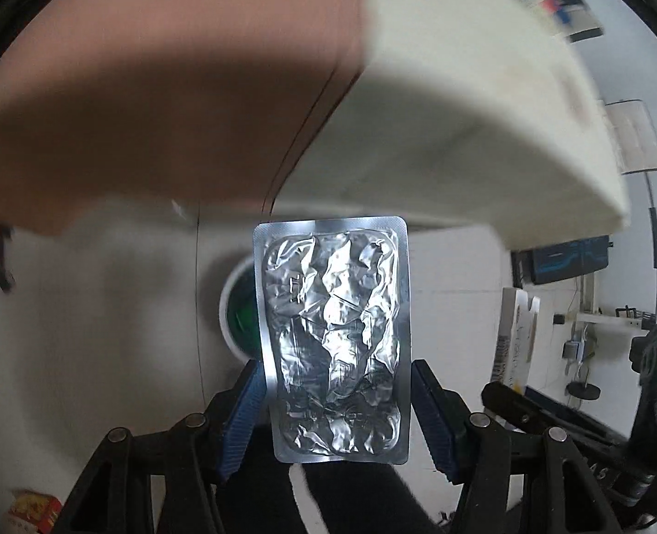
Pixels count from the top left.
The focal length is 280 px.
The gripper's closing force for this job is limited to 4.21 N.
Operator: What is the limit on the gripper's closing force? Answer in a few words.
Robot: 4.21 N
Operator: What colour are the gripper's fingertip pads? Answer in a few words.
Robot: Dark blue
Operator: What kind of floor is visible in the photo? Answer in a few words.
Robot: Pale tiled floor
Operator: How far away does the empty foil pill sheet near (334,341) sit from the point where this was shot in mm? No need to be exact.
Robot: 126
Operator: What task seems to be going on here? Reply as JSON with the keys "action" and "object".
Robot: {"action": "holding above a bin, perhaps to throw away", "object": "crumpled silver foil pack"}
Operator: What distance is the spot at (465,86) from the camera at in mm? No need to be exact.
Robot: 140
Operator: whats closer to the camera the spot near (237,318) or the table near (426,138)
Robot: table
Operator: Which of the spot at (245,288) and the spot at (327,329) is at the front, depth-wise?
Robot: spot at (327,329)
